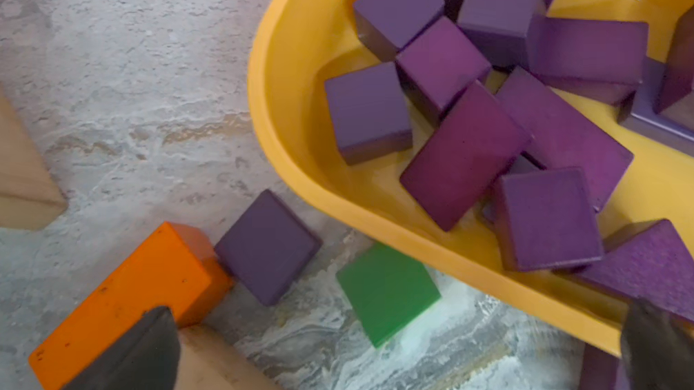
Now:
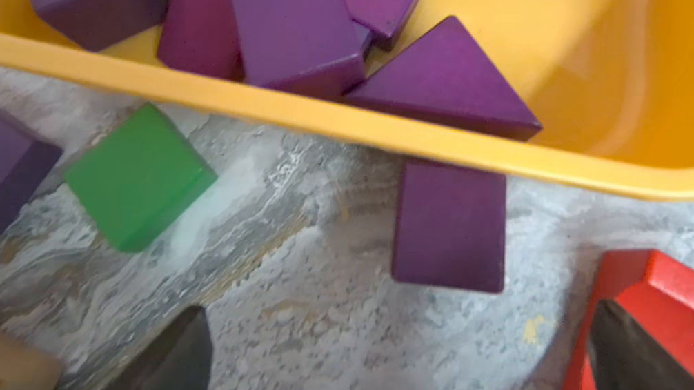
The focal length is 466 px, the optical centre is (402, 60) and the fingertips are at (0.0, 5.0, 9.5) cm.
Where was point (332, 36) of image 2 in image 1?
[580, 237]
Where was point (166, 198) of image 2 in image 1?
[407, 311]
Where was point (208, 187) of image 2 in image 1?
[433, 303]
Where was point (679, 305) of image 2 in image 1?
out of view
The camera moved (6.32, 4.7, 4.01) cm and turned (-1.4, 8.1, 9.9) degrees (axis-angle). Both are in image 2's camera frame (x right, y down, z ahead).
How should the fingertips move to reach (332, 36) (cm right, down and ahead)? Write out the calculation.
In image 1: (580, 237)
Lens distortion: small
Without the rotation = (580, 237) rotated by (1.4, -8.1, -9.9) degrees = (532, 191)
Shift in x = 532 − 332 = 200 px
Pixels from centre = 532 − 402 = 130 px
Depth = (focal length × move right − pixels from centre × move ahead) ÷ shift = (466 × 6.32 − 130 × 4.01) ÷ 200 = (2945.12 − 521.3) ÷ 200 = 2423.82 ÷ 200 = 12.1 cm
Right of the camera = (x − centre x) × depth ÷ focal length = (332 − 402) × 12.1 ÷ 466 = -1.8 cm
Down from the camera = (y − centre y) × depth ÷ focal length = (36 − 60) × 12.1 ÷ 466 = -0.6 cm
Offset = (right, down, depth) − fingertips = (-1.8, -0.6, 12.1) − (0.0, 5.0, 9.5) = (-1.8, -5.6, 2.6) cm
Would the fingertips close on that exact spot? no
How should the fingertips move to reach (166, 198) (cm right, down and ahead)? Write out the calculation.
In image 1: (407, 311)
Lens distortion: small
Without the rotation = (407, 311) rotated by (1.4, -8.1, -9.9) degrees = (383, 298)
Shift in x = 383 − 166 = 217 px
Pixels from centre = 383 − 402 = -19 px
Depth = (focal length × move right − pixels from centre × move ahead) ÷ shift = (466 × 6.32 − (-19) × 4.01) ÷ 217 = (2945.12 − (-76.19)) ÷ 217 = 3021.31 ÷ 217 = 13.9 cm
Right of the camera ≈ -7.0 cm
Down from the camera ≈ 3.9 cm
Offset = (right, down, depth) − fingertips = (-7.0, 3.9, 13.9) − (0.0, 5.0, 9.5) = (-7.0, -1.1, 4.4) cm
Would the fingertips close on that exact spot? no
